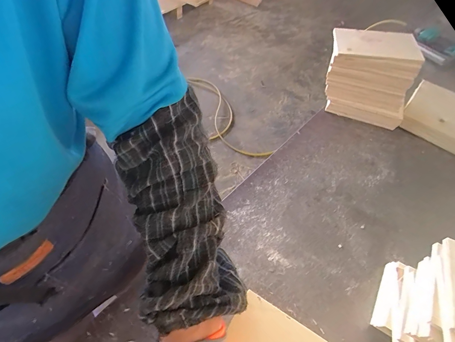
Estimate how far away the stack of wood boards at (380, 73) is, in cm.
68.5
